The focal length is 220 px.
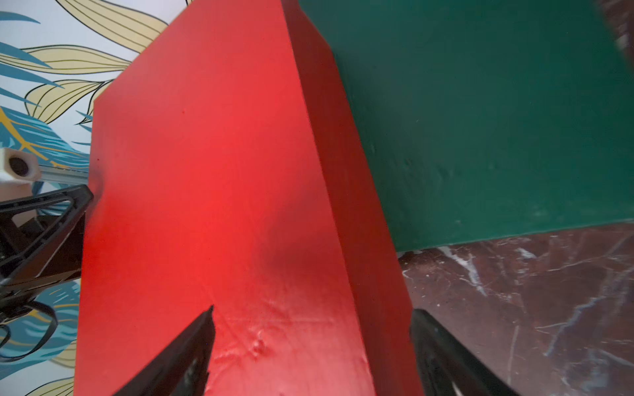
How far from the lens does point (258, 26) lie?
0.155 meters

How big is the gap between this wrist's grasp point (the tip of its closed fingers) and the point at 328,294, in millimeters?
15

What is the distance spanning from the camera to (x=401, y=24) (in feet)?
0.713

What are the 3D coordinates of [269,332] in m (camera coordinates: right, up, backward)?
(-0.022, -0.067, -0.116)

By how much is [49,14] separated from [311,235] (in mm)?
497

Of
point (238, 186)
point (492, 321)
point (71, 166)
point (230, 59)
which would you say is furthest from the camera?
point (71, 166)

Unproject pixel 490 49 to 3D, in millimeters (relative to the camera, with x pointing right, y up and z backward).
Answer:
(141, 107, -175)

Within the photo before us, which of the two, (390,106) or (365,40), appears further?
(365,40)

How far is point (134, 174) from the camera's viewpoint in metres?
0.194

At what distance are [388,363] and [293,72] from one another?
0.511 ft

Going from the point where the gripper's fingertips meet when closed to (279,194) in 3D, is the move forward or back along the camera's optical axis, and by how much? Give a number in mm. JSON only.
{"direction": "forward", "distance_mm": 32}

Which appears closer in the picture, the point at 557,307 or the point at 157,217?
the point at 157,217

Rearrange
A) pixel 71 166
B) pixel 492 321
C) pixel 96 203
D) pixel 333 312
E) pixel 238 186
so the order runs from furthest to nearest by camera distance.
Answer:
pixel 71 166
pixel 492 321
pixel 96 203
pixel 238 186
pixel 333 312

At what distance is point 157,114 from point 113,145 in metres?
0.068

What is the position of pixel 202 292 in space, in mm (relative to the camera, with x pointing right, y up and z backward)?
(-69, -57, -141)

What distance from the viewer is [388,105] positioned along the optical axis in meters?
0.216

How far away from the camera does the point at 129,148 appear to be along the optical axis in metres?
0.204

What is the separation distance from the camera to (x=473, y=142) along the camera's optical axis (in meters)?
0.175

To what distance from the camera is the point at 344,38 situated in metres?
0.253

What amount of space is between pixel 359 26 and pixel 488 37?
4.87 inches

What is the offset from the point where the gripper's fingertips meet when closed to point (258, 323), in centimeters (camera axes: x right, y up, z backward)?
(-2.9, -1.4, -2.4)

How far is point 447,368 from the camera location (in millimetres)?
72

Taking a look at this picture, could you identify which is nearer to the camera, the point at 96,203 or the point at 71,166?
the point at 96,203

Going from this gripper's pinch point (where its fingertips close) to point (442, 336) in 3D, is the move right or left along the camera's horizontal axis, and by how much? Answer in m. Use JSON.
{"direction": "right", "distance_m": 0.044}

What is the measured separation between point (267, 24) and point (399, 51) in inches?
5.26

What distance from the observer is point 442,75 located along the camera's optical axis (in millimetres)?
192

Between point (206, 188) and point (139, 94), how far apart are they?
0.137 metres
